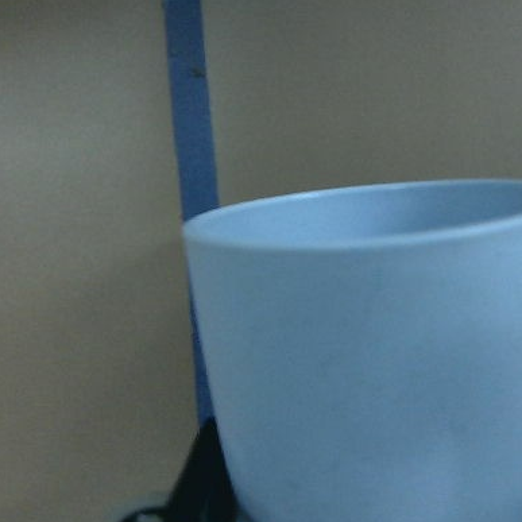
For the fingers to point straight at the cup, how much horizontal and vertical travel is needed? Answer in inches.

0.2 in to the left, then 1.8 in up.

